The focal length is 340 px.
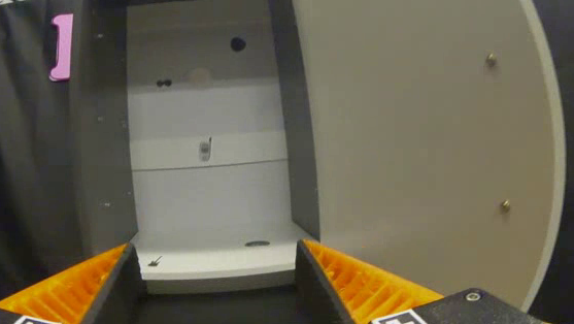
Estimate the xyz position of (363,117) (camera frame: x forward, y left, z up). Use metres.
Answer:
(0.376, -0.088, 0.055)

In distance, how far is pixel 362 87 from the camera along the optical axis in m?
0.37

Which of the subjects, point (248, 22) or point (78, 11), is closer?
point (78, 11)

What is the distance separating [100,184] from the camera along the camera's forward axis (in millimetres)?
474

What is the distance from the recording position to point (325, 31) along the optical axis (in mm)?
425

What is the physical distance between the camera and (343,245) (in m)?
0.46

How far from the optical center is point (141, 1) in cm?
61.8

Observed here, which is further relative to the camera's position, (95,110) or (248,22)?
(248,22)

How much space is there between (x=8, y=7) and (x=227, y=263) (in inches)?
53.90

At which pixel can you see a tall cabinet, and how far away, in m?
[100,131], 0.488 m

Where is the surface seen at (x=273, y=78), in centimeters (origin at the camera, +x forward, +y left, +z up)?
(74.7, 2.8, 21.5)

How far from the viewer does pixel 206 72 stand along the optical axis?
0.71m

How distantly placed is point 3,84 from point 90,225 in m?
0.90

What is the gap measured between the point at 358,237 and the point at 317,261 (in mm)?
296

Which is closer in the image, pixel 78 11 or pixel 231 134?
pixel 78 11

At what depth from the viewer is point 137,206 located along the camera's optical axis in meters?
0.70

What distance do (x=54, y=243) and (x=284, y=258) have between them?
759mm

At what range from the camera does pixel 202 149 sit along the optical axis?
2.370 ft
